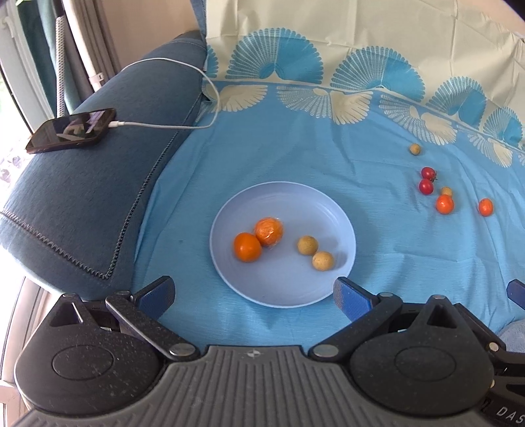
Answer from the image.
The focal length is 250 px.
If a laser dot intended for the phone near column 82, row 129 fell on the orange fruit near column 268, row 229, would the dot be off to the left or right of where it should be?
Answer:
right
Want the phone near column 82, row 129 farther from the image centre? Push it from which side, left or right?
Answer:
right
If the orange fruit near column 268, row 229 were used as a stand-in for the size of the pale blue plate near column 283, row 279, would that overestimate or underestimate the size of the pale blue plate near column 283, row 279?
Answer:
underestimate
